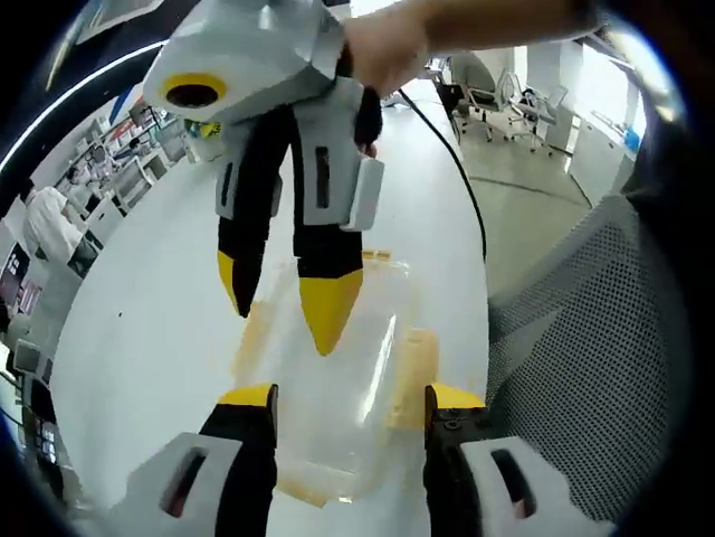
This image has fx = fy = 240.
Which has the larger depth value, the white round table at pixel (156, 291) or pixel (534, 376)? It would be the white round table at pixel (156, 291).
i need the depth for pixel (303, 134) I'd estimate 8.4 centimetres.
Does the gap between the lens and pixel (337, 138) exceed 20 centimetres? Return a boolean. false
